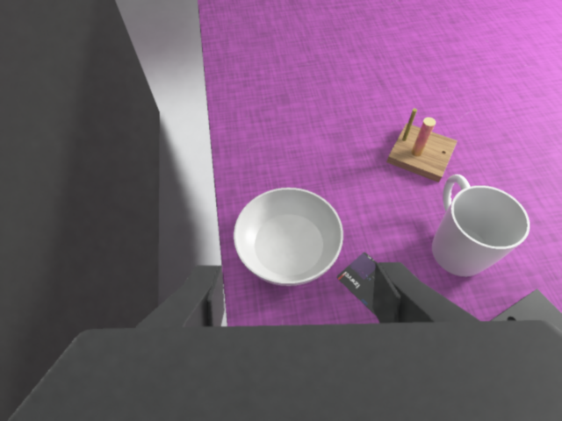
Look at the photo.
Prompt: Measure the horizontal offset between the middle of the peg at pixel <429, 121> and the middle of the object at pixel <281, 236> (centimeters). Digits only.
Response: 24.5

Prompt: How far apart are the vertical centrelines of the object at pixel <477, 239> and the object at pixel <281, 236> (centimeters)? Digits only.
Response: 22.3

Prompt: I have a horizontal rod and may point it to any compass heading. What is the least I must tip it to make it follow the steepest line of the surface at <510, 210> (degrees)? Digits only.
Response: 89

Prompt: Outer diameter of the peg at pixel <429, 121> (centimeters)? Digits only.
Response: 1.6

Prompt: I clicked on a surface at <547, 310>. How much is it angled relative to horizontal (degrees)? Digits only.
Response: 0

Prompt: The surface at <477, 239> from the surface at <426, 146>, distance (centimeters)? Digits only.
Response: 16.2

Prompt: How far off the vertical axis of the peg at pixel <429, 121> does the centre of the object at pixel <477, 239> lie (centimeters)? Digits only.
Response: 16.2

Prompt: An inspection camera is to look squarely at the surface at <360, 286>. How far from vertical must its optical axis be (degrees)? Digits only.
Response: 0

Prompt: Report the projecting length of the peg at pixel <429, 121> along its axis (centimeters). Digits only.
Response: 6.4

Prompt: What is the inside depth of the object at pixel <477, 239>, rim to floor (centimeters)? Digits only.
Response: 8.3

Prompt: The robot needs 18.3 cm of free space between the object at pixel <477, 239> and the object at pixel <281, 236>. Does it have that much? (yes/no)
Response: no

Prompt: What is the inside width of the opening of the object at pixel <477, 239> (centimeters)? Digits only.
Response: 7.8

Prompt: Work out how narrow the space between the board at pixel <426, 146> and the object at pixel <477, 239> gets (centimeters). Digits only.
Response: 4.3

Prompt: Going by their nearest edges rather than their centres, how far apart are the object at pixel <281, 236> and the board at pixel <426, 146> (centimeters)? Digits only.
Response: 14.2

